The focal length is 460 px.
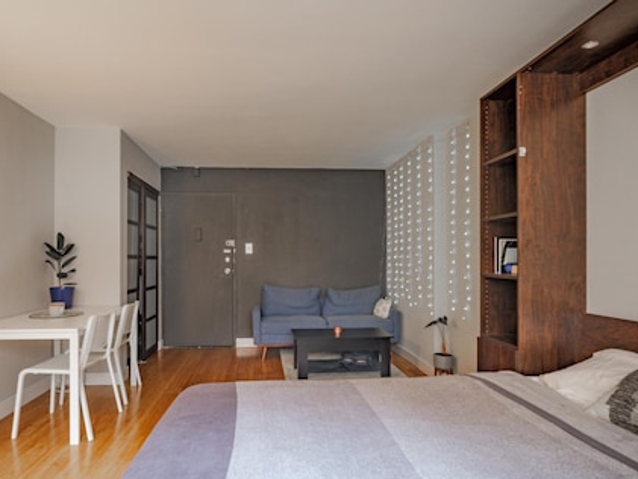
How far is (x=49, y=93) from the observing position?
333 centimetres

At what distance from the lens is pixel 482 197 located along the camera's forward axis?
3.08 meters

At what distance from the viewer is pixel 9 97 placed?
3.48m

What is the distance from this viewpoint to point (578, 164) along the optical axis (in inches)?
105

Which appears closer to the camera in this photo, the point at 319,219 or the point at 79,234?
the point at 79,234

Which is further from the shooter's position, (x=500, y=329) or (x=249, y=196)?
(x=249, y=196)

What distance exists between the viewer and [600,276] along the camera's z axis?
2.56m

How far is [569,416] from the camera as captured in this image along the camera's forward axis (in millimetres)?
1713

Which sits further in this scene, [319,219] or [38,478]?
[319,219]

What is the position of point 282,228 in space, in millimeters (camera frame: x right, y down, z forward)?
(-502, -150, 6227)

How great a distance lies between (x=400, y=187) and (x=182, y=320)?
3356 mm

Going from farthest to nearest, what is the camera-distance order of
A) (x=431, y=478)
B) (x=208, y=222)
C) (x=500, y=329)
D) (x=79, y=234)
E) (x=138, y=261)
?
(x=208, y=222) → (x=138, y=261) → (x=79, y=234) → (x=500, y=329) → (x=431, y=478)

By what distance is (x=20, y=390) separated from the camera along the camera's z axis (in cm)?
287

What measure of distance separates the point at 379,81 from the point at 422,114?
92 cm

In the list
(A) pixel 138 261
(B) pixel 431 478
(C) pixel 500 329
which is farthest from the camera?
(A) pixel 138 261

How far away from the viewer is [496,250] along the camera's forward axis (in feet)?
10.2

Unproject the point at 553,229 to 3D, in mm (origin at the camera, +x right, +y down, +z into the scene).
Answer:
(1349, -54, 2650)

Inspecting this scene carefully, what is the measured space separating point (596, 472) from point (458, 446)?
0.36 m

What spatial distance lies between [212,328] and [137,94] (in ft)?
11.6

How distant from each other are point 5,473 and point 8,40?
2.38 metres

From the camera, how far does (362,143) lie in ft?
16.2

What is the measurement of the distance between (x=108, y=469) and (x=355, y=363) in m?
2.91

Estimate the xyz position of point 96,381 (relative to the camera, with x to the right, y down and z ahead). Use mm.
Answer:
(-2105, 1341, 4218)
